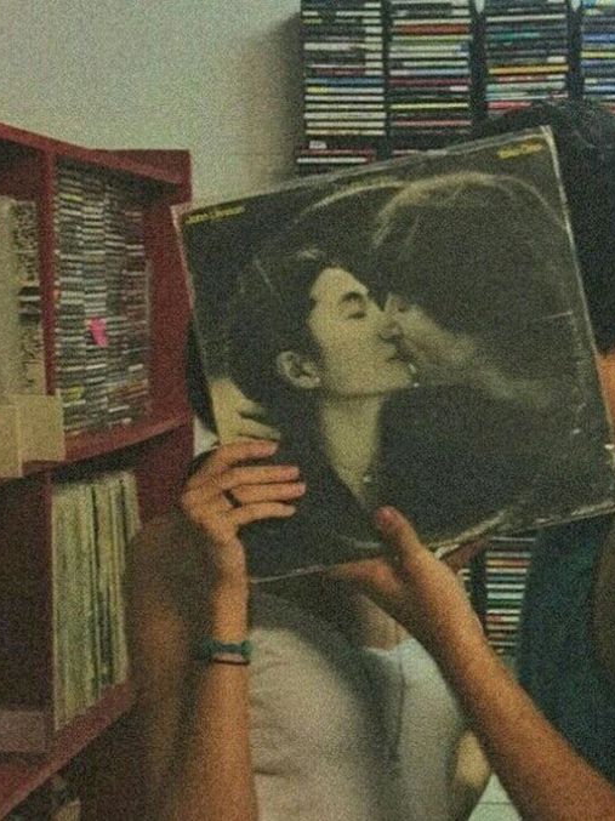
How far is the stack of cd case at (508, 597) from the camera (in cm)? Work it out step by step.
Opposite edges: (522, 535), (501, 655)
True size ≈ 21.4 cm
Size in pixels = √((522 − 501)² + (655 − 535)²) = 122 px
Focal length ≈ 1250 px
Depth = focal length × true size ÷ size in pixels = 1250 × 21.4 ÷ 122 = 219.3 cm
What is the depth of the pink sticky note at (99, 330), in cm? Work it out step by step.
Opposite edges: (97, 317), (101, 348)
True size ≈ 5.1 cm
Size in pixels = √((101 − 97)² + (348 − 317)²) = 31 px
Depth = focal length × true size ÷ size in pixels = 1250 × 5.1 ÷ 31 = 205.6 cm
